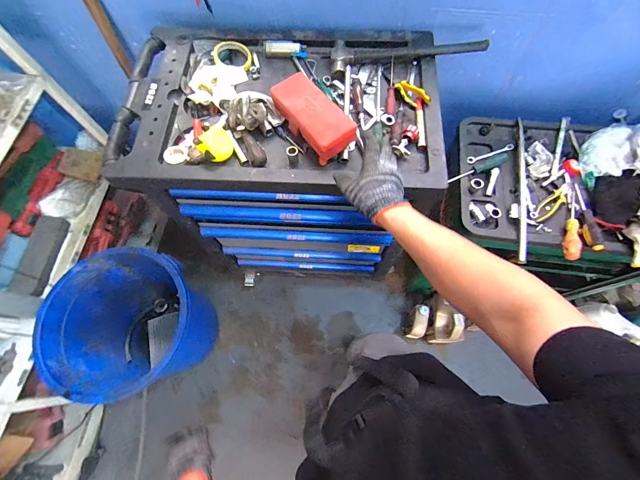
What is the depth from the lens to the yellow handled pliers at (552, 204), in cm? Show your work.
Edges: (534, 219), (569, 188)
True size parallel to the image plane ≈ 12.4 cm
Apparent size = √((569 - 534)² + (219 - 188)²) = 47 px
Focal length ≈ 310 px
Distance from the camera = focal length · true size / apparent size = 310 · 12.4 / 47 = 81.8 cm
